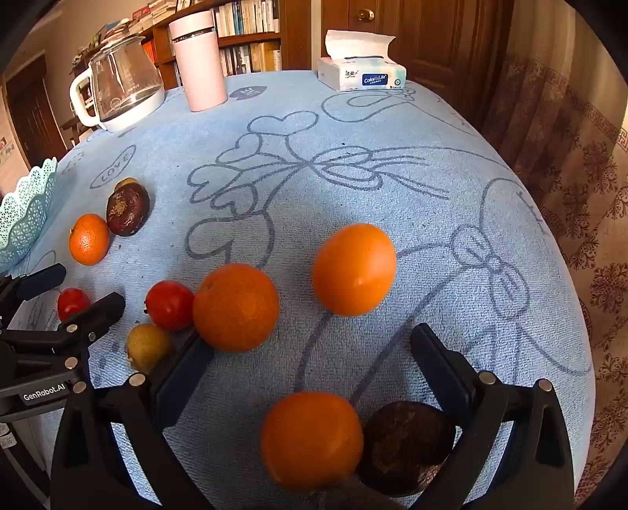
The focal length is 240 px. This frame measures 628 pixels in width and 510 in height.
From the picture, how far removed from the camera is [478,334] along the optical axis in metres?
0.103

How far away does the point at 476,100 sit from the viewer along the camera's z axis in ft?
2.276

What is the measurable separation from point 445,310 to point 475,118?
1.127m

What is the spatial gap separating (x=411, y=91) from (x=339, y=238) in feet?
1.260

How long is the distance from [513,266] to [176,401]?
0.666ft

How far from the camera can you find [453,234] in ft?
0.471

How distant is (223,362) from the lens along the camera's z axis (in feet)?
0.329

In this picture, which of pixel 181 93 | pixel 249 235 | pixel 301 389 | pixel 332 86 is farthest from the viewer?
pixel 181 93

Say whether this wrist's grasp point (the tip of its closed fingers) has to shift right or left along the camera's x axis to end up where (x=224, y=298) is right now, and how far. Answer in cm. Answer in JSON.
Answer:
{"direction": "left", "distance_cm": 3.4}

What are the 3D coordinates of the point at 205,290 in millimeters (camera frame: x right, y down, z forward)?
(-43, 13, 90)

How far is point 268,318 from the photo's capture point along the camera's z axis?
0.089 m

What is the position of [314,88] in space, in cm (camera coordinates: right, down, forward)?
(0.3, -25.8, 30.2)

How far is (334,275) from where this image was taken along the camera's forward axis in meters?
0.097

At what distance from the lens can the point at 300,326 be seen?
0.366ft

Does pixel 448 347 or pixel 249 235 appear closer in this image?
pixel 448 347

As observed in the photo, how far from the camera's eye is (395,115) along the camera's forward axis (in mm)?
246

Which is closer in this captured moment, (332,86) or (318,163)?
(318,163)

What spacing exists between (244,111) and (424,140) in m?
0.219

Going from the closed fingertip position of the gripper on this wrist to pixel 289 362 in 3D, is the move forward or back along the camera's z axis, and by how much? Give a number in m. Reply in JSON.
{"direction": "back", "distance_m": 0.028}

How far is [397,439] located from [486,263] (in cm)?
12.4

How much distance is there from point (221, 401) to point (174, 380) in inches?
1.32

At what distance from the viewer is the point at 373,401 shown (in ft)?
0.294

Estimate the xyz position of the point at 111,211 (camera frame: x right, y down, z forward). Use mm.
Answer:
(-154, -36, 134)

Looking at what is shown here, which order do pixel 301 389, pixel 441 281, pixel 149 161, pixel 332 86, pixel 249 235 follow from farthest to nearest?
pixel 332 86, pixel 149 161, pixel 249 235, pixel 441 281, pixel 301 389

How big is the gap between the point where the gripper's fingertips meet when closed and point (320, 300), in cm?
3.0

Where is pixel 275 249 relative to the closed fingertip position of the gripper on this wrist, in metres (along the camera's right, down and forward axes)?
(-0.022, -0.042, 0.008)

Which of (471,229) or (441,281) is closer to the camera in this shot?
(441,281)
